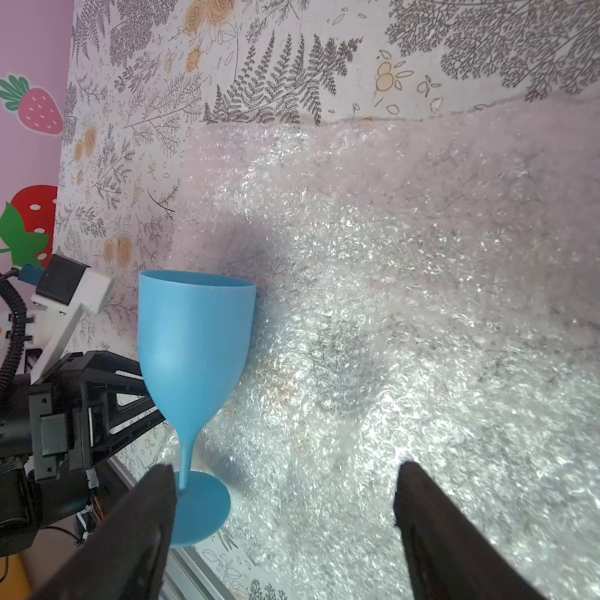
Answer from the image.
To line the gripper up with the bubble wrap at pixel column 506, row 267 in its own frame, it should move 4.3 inches to the right and 1.0 inches up.
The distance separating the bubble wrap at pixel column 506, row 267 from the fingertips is 5.7 inches.
